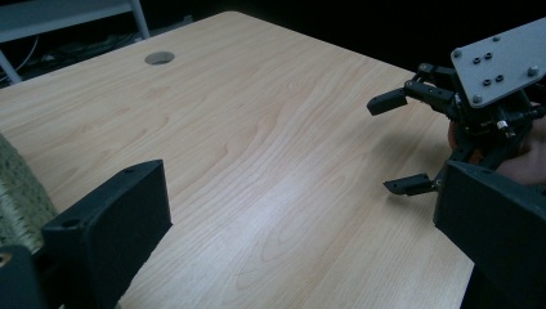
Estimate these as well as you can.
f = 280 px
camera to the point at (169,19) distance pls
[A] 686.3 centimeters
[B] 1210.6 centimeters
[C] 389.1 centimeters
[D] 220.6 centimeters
[D]
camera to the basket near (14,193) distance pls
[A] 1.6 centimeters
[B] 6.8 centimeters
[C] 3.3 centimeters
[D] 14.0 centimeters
[D]
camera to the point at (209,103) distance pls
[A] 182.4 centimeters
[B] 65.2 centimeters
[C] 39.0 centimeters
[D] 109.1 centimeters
[C]
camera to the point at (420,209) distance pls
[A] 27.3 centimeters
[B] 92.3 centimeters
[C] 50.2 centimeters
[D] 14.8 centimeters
[A]
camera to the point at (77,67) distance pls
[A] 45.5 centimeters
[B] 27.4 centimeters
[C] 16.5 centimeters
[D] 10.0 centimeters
[A]
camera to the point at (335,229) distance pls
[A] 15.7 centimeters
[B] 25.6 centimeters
[B]
